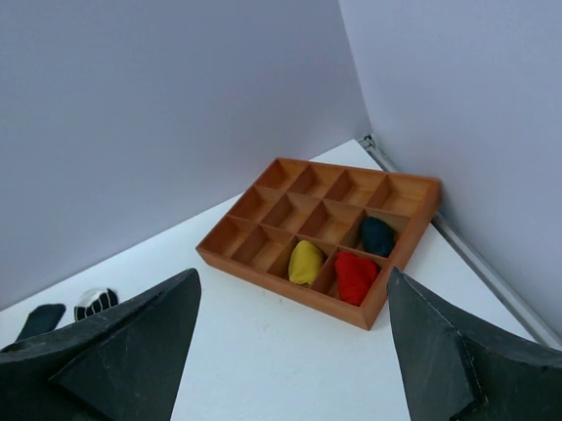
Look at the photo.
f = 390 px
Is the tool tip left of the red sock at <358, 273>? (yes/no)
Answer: yes
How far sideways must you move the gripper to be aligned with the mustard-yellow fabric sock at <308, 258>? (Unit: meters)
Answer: 0.007 metres to the right
